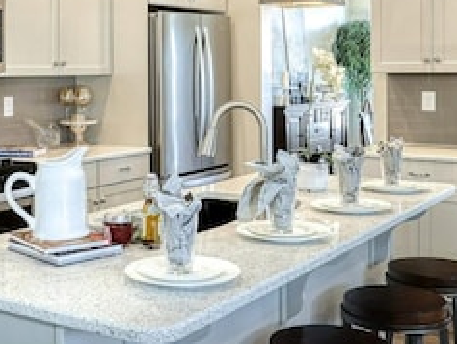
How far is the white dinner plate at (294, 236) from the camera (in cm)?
252.0
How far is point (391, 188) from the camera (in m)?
3.400
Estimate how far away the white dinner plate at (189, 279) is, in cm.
198.0
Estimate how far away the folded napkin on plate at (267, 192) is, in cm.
247.1
